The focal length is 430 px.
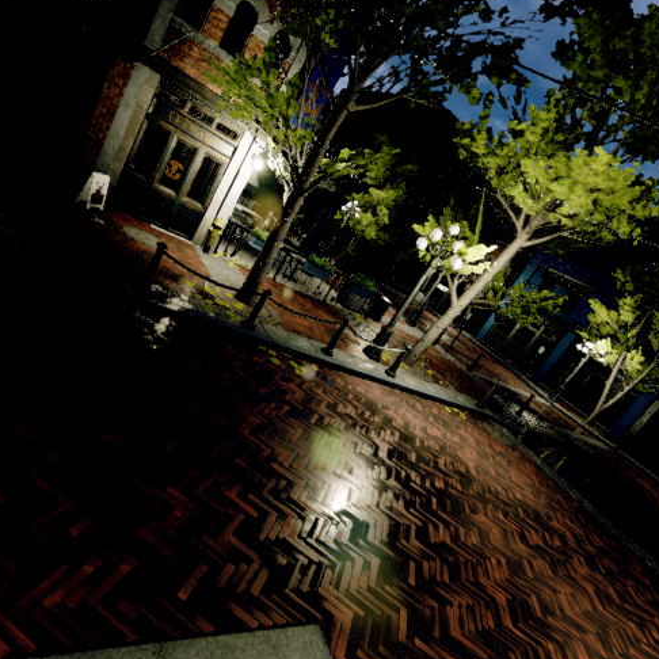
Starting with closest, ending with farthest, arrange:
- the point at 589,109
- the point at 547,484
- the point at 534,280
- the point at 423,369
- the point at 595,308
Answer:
the point at 589,109 → the point at 547,484 → the point at 423,369 → the point at 595,308 → the point at 534,280

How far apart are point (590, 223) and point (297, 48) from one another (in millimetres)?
7592

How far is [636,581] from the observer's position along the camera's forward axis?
803cm

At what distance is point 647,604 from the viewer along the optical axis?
7407mm

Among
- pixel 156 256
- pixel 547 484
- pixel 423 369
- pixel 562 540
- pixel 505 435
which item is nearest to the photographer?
pixel 156 256

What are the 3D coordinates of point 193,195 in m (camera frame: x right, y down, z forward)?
(-4.02, -3.91, 12.38)

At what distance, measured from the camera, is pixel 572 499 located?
33.6 ft

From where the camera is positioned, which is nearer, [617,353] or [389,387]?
[389,387]

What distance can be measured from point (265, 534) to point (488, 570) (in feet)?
10.6

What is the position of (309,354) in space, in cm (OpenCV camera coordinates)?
(-42, 49, 856)

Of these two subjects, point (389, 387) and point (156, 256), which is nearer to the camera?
point (156, 256)

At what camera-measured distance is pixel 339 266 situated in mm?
17392

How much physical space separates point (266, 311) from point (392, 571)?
6.14 meters

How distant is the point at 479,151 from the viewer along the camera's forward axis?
944 centimetres

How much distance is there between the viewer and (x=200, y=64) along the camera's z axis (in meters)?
9.45

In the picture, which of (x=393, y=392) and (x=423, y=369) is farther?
(x=423, y=369)

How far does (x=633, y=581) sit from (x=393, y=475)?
5099mm

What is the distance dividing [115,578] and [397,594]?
8.78ft

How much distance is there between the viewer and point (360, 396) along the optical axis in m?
8.50

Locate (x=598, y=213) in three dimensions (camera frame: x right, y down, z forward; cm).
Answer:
(560, -244, 957)

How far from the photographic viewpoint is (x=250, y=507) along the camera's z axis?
4.12 m

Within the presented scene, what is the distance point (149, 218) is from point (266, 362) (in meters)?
5.87

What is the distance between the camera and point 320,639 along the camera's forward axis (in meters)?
3.31
